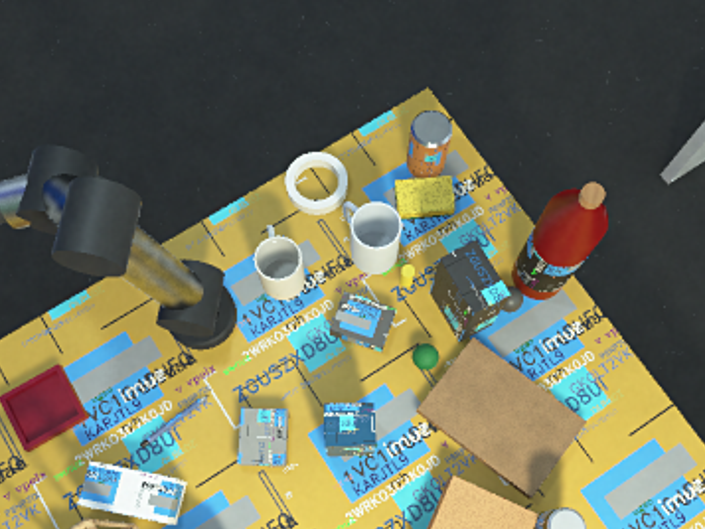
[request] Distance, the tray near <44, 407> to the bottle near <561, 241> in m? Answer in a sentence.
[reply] The distance is about 0.83 metres.
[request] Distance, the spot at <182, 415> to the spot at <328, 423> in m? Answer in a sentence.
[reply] The distance is about 0.26 metres.
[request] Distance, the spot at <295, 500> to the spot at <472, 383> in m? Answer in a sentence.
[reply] The distance is about 0.33 metres.
